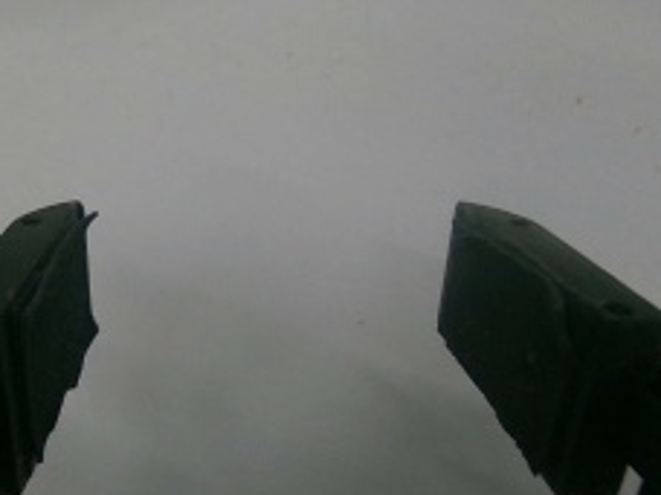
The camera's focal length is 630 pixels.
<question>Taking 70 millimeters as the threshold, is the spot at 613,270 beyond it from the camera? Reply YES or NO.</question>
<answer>YES.</answer>
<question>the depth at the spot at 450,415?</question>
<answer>Roughly 120 millimeters.</answer>
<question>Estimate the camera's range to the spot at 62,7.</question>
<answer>Roughly 196 millimeters.</answer>
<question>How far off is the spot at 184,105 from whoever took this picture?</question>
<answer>Roughly 167 millimeters.</answer>
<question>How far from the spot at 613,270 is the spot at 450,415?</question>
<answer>Roughly 46 millimeters.</answer>
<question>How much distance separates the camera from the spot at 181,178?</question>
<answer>Roughly 152 millimeters.</answer>
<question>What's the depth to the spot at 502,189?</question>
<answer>Roughly 149 millimeters.</answer>
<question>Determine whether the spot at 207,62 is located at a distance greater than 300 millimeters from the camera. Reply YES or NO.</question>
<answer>NO.</answer>
